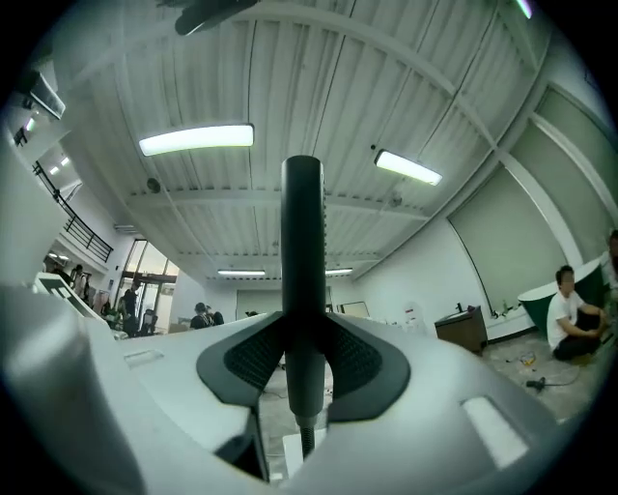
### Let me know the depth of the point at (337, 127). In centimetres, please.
~150 cm

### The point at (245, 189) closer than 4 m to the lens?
yes

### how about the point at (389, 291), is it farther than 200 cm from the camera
yes

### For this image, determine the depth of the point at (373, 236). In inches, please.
~150 in

